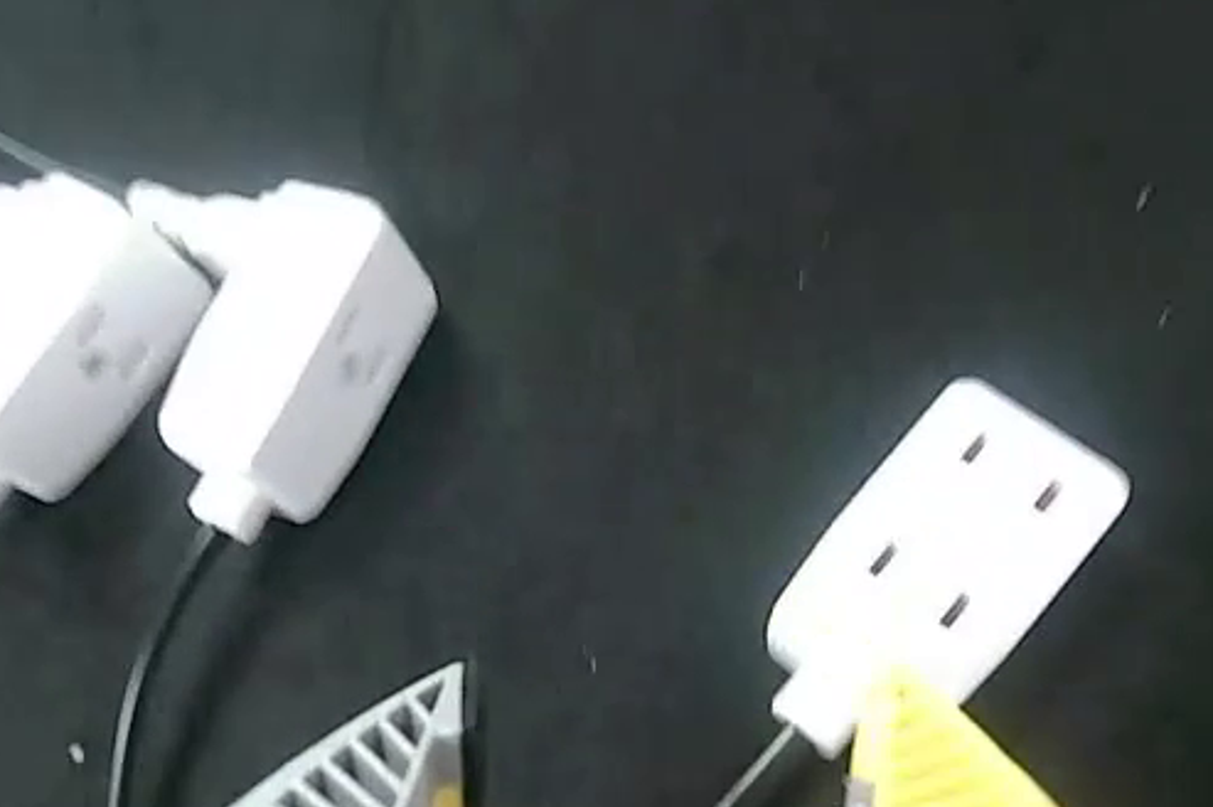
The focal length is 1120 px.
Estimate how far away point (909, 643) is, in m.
0.159
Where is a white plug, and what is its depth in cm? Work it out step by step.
Location: (55, 340)
Edge pixels: (36, 496), (70, 178)
Apparent span = sqrt((70 - 36)**2 + (496 - 178)**2) = 320 px
Real span ~ 5.4 cm
Distance = focal length * real span / apparent span = 1120 * 5.4 / 320 = 18.9 cm
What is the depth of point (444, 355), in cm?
20.1
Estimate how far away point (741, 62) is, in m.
0.213
